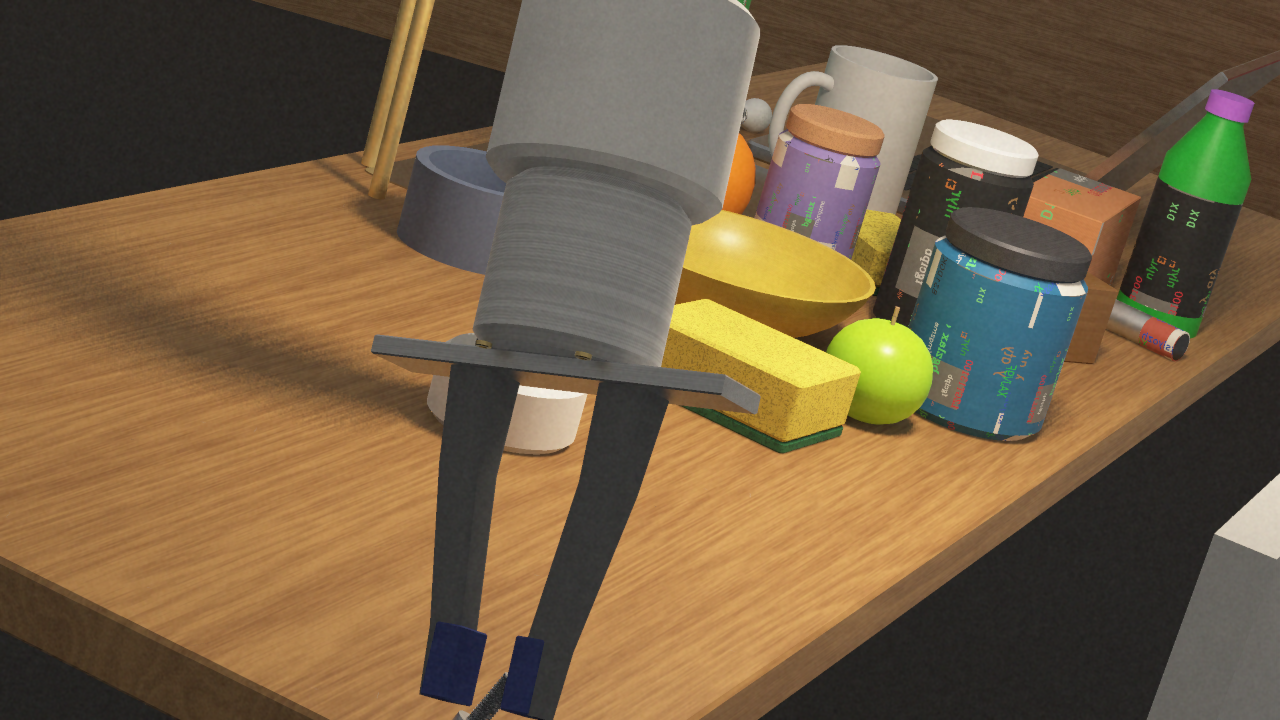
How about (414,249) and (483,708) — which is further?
(414,249)

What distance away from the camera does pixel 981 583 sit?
122.04 inches

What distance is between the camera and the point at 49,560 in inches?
41.53

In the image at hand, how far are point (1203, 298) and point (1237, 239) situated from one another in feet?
1.232

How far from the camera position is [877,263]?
1737mm

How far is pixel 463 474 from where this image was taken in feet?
2.612

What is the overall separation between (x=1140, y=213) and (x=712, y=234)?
649mm

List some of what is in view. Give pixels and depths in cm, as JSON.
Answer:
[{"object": "jar", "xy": [998, 321], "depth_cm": 149.7}, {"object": "battery", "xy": [1148, 331], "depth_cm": 179.5}]

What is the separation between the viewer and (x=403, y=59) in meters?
1.620

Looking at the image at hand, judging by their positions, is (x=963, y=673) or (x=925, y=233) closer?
(x=925, y=233)

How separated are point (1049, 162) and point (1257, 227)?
19.1 centimetres

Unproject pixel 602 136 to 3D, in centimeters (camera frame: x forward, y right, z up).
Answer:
(77.5, -1.1, 6.4)

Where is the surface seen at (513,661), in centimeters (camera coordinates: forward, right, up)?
(77.2, -3.6, -8.5)

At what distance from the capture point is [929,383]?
58.32 inches

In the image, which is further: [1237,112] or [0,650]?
[0,650]

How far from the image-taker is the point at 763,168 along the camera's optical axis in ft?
6.536

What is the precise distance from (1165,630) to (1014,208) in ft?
5.174

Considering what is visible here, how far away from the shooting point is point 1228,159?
1.822m
